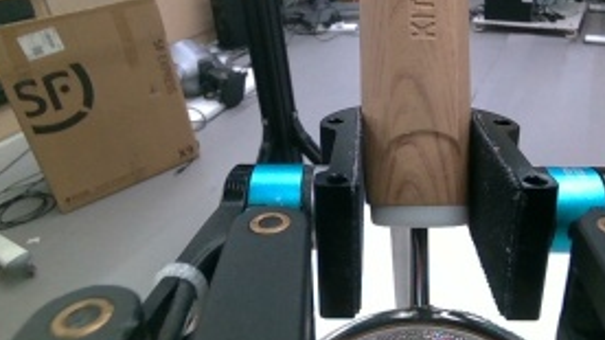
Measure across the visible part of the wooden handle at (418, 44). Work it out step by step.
Physical size ≈ 2.3 cm
Edges: (363, 46), (468, 43)
Apparent size = √((468 − 363)² + (46 − 43)²) = 105 px
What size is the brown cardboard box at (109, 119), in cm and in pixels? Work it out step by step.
Physical size ≈ 61.8 cm
Edges: (66, 16), (136, 180)
Apparent size = √((136 − 66)² + (180 − 16)²) = 178 px
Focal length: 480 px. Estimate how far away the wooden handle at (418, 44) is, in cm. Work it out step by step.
Distance = focal length × physical size ÷ apparent size = 480 × 2.3 ÷ 105 = 10.5 cm
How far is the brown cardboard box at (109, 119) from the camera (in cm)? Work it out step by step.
Distance = focal length × physical size ÷ apparent size = 480 × 61.8 ÷ 178 = 166.7 cm
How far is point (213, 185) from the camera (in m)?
1.74
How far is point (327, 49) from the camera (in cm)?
302.7
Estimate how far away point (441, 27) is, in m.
0.10
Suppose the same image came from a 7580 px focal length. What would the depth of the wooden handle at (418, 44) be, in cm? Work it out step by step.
Distance = focal length × physical size ÷ apparent size = 7580 × 2.3 ÷ 105 = 166.0 cm
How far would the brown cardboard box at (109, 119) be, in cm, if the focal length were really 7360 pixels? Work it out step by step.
Distance = focal length × physical size ÷ apparent size = 7360 × 61.8 ÷ 178 = 2555.3 cm
